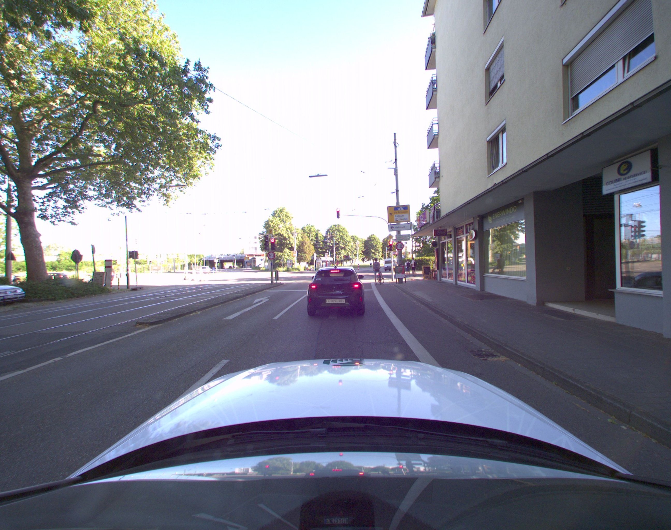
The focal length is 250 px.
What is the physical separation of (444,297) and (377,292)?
3.95 metres

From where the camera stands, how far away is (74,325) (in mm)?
6605

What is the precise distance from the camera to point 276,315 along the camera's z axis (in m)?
7.38

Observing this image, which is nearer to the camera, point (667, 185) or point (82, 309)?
point (667, 185)

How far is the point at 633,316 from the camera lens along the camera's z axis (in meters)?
4.62

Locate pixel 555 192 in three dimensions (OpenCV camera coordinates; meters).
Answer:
(6.00, -1.94, 6.98)

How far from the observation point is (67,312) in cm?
891

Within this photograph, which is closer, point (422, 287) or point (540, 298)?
point (540, 298)

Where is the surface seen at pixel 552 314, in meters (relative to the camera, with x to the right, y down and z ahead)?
(4.98, 1.18, 5.89)

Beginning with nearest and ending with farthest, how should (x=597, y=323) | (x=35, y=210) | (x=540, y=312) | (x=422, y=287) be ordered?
(x=597, y=323) → (x=540, y=312) → (x=422, y=287) → (x=35, y=210)

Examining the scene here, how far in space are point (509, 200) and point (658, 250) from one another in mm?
4469

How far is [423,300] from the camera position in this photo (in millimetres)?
9049

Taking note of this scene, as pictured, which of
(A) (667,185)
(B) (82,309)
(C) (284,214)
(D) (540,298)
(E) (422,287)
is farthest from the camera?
(C) (284,214)

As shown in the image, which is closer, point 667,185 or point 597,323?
point 667,185

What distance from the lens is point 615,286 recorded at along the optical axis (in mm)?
4962

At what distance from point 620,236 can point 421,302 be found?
536cm

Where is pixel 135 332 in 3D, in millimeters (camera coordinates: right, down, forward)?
(-4692, 1552, 5760)

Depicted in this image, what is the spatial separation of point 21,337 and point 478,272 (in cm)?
1396

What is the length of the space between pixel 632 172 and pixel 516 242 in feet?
16.1

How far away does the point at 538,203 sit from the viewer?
277 inches

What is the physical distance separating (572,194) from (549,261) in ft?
6.23

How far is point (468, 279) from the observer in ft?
39.9

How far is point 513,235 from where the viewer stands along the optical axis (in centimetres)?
924
